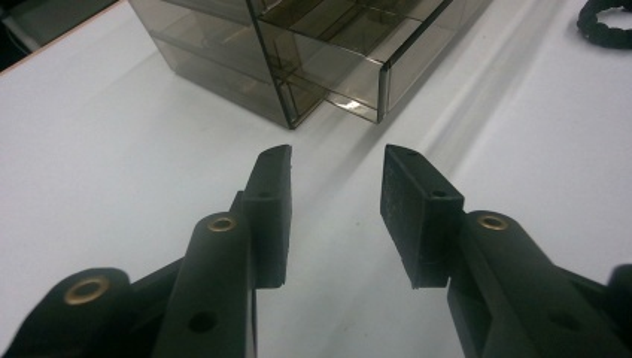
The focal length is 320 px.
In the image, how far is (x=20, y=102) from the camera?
27.8 centimetres

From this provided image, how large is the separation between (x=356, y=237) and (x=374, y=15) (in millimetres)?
148

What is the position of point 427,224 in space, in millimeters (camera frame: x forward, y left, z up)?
(79, -27, -11)

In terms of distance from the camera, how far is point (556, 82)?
7.40 inches

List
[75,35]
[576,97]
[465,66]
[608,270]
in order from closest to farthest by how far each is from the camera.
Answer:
[608,270] < [576,97] < [465,66] < [75,35]

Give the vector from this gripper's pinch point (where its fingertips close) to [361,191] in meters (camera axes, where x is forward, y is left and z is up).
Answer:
(0.056, -0.014, -0.004)

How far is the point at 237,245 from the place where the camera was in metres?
0.07

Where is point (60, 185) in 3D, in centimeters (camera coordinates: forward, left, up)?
(20.8, 16.6, -0.4)

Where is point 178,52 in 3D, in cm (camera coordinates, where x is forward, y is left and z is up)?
(22.4, 9.6, 8.8)

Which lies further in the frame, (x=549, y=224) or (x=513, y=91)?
(x=513, y=91)

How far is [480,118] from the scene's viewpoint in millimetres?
182

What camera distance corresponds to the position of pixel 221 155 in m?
0.20

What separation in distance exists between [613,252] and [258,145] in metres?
0.18

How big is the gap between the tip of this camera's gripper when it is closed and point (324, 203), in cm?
5.6

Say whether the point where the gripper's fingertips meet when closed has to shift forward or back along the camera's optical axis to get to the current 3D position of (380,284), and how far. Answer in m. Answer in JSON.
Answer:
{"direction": "forward", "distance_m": 0.027}

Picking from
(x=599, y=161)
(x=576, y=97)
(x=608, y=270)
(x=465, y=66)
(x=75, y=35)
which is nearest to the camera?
(x=608, y=270)

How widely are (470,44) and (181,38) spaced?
192 mm

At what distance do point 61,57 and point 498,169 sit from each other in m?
0.39

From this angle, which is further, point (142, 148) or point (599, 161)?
point (142, 148)

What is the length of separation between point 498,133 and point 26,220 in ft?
0.92

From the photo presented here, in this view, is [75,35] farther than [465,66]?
Yes

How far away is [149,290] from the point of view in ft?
0.21

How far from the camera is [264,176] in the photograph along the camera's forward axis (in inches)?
3.40

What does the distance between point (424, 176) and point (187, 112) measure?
0.19 metres

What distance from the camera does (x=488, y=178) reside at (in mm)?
159

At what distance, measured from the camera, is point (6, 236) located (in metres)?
0.19

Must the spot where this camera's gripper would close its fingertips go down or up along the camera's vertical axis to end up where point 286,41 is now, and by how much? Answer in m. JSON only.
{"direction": "up", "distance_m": 0.068}
